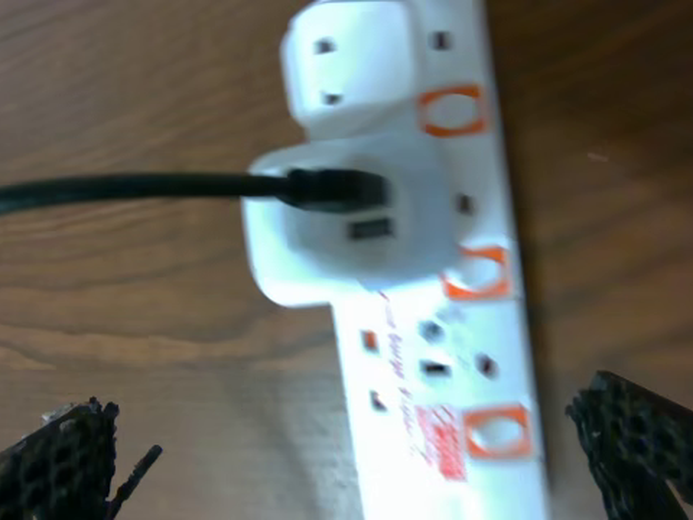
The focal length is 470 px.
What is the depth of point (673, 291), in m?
0.155
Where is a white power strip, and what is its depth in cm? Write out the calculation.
Pixel: (386, 58)
Opposite edges: (257, 282), (518, 249)
Apparent span = √((518 - 257)² + (282 - 249)²) = 263 px
Real span ≈ 8.7 cm
Distance from the camera = focal length · real span / apparent span = 470 · 8.7 / 263 = 15.5 cm
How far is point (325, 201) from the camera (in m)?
0.105
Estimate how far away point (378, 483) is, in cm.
17.6
